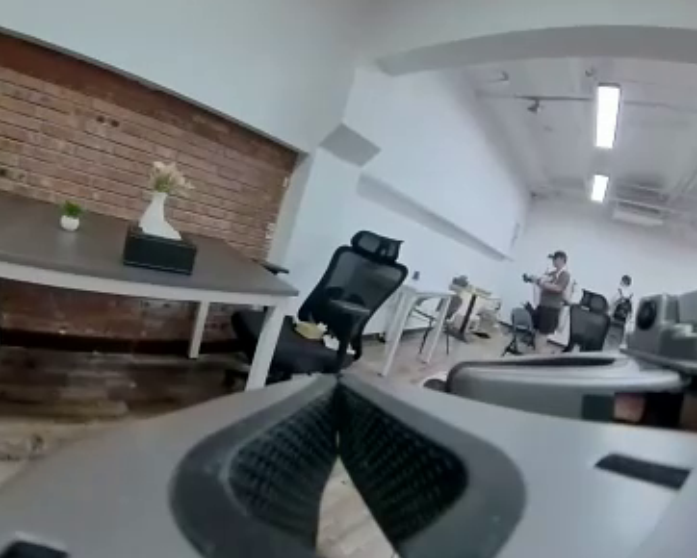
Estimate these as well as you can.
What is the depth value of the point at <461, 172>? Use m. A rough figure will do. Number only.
3.23
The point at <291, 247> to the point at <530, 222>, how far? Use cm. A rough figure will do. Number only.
586
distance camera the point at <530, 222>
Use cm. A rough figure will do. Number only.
564
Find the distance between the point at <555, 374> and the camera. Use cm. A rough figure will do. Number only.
11
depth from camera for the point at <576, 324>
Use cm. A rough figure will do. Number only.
261
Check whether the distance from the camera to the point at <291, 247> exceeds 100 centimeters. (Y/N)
Y.
